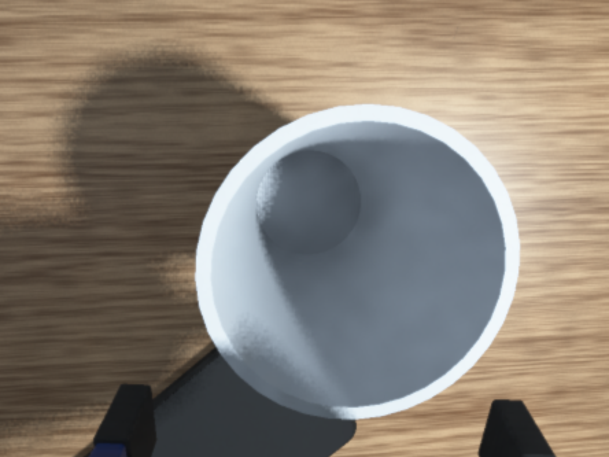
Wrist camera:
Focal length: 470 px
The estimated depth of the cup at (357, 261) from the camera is 0.17 m.
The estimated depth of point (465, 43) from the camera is 0.19 m.
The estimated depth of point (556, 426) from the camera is 0.23 m.
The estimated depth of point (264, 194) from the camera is 0.18 m.
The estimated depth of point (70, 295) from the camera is 0.19 m.
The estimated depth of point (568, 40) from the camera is 0.19 m.
